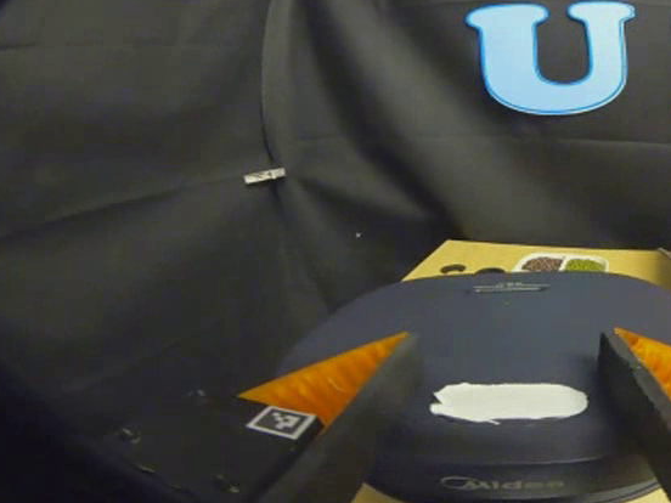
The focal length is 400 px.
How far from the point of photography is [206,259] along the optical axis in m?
0.887

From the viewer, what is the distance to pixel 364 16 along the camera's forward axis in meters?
0.690

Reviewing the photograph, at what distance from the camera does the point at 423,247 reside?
921 millimetres

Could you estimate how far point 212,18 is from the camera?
0.720 metres

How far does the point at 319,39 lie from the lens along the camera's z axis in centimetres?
77.1

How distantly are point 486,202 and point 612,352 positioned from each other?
695mm

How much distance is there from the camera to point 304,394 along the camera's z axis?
122 mm

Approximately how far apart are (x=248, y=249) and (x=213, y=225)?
0.118m

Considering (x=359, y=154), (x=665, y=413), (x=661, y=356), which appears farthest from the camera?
(x=359, y=154)

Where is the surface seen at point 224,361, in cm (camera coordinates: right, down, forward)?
(-31.2, 31.4, 94.5)

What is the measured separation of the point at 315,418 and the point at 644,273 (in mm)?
651

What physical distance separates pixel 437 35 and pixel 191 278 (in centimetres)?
79.3

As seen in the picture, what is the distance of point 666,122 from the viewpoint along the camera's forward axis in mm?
469

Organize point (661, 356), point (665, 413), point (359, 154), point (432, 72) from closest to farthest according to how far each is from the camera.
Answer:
point (665, 413) → point (661, 356) → point (432, 72) → point (359, 154)

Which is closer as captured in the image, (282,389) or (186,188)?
(282,389)

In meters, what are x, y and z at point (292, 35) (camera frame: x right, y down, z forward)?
(-0.156, -0.549, 0.799)

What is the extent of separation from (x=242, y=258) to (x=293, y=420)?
88.7 centimetres

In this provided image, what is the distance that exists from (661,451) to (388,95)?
2.626ft

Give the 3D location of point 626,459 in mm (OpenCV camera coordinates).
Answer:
(78, 83, 82)

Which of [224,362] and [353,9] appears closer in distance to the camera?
[353,9]

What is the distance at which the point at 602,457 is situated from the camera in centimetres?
8.6

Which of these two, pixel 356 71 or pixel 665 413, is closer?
pixel 665 413

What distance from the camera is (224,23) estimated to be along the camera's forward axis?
2.444 feet
